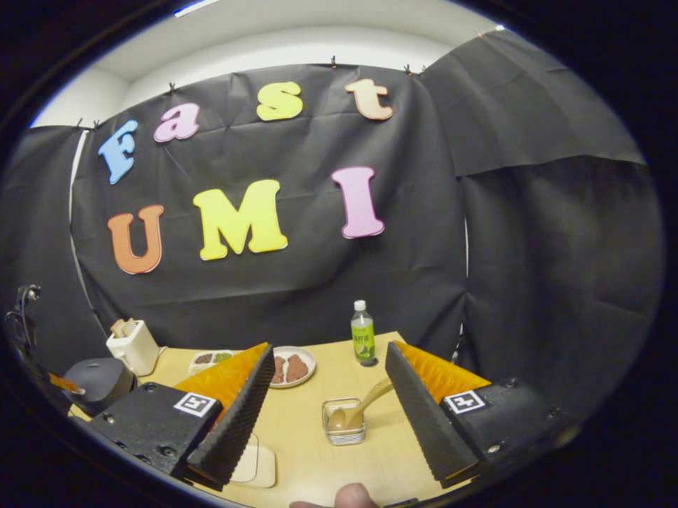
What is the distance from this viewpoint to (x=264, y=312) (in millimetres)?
828

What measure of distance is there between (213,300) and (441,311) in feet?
3.17

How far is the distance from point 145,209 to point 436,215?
1.23m

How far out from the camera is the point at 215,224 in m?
0.77

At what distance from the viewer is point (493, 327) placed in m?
0.76

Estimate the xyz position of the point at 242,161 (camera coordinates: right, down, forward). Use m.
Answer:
(-0.373, -0.415, 0.762)

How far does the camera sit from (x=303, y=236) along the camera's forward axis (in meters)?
0.84

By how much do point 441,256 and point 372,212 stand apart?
362 millimetres

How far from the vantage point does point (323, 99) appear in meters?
0.79

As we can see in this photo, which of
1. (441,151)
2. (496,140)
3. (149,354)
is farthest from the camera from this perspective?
(441,151)

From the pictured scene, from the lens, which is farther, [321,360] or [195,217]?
[195,217]

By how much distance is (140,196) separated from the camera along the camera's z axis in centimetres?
63.9

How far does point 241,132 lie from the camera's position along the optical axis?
734 mm

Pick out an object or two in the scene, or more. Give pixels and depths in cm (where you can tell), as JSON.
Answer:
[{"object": "cooker", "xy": [100, 381]}, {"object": "spoon", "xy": [355, 413], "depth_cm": 30.6}]

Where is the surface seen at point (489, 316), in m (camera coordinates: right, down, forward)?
(0.659, 0.299, 0.784)

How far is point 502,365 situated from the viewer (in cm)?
67.9

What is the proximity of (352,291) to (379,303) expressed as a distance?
13.3 cm
